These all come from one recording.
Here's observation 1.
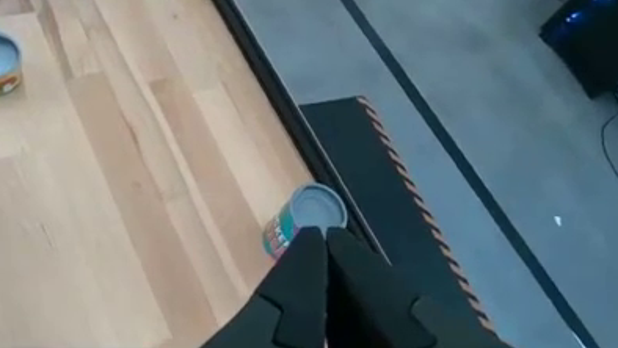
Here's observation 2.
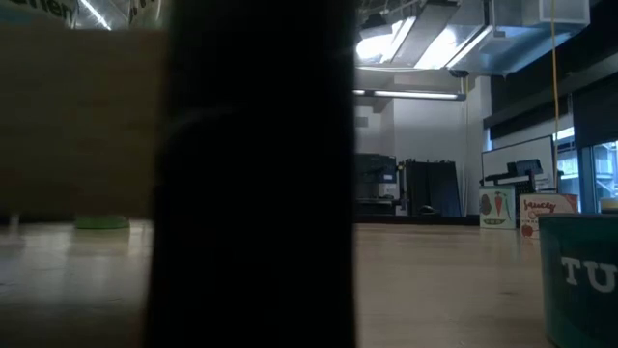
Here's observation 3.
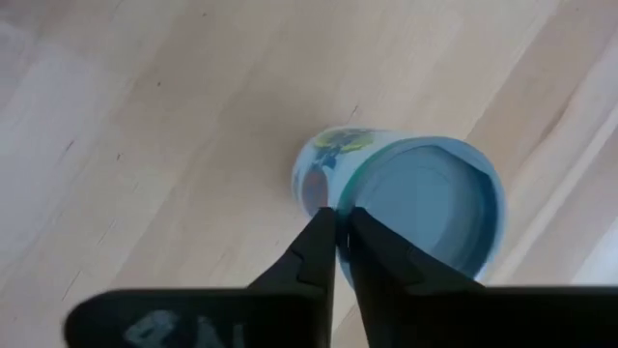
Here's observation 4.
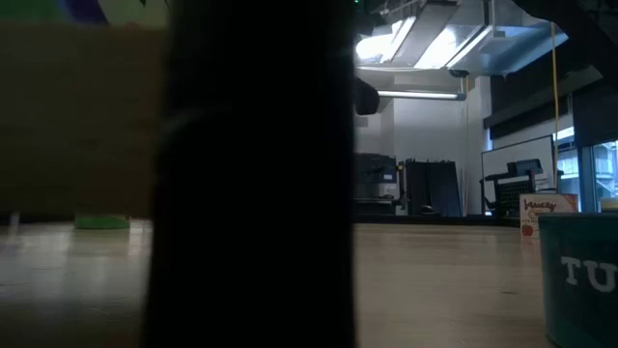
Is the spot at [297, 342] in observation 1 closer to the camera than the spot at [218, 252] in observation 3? Yes.
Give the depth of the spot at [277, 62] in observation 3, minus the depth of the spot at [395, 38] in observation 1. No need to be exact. -2.1 meters.
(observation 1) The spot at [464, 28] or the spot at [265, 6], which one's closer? The spot at [265, 6].
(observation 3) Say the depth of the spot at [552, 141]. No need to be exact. 0.2 meters.
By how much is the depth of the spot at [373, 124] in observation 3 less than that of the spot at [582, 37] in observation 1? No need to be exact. 2.5 meters.
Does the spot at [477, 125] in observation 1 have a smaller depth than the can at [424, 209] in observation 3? No.
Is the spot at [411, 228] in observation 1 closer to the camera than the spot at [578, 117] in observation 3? No.
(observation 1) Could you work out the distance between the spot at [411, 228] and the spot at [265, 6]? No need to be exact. 1.0 meters.
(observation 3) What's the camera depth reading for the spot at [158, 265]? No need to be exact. 0.2 meters.
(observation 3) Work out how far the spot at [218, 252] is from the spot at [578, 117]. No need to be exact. 0.3 meters.
